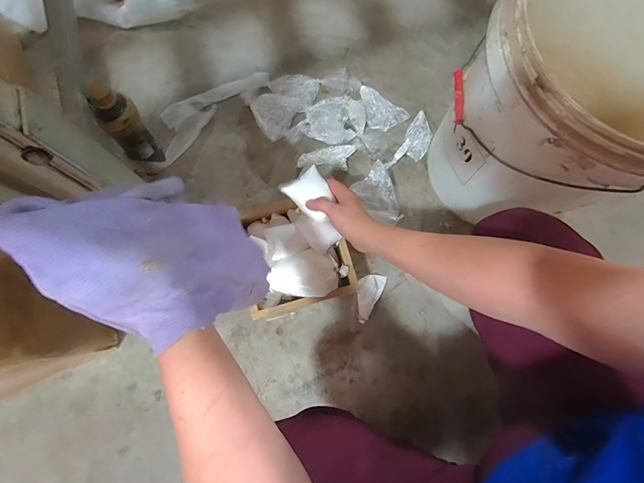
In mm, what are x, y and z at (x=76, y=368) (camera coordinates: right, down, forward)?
(-454, 235, 633)

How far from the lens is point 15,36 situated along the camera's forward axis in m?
0.731

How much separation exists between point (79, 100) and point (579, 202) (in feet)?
2.353

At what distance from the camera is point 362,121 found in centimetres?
70.3

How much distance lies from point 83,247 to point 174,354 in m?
0.091

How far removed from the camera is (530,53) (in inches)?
13.41

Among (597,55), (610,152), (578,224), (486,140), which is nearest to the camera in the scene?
(610,152)

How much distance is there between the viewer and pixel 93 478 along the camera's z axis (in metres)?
0.594

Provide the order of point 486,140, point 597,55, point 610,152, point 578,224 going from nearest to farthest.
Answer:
point 610,152, point 486,140, point 597,55, point 578,224

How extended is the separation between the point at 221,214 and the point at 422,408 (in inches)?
19.74

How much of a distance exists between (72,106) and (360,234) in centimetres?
43.0

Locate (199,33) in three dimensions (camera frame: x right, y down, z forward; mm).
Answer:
(-266, -451, 740)

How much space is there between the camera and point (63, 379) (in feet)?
2.058

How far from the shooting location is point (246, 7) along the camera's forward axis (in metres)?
0.761

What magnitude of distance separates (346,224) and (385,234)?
0.202ft

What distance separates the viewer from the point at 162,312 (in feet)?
0.780

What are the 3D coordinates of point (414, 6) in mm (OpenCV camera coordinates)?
(206, -526, 762)

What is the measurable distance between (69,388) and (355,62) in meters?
0.861

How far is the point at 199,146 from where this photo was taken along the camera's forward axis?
705 millimetres

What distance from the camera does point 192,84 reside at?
2.402ft

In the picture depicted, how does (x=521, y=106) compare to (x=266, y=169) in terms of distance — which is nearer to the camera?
(x=521, y=106)

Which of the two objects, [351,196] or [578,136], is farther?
[351,196]

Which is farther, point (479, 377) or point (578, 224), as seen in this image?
point (578, 224)
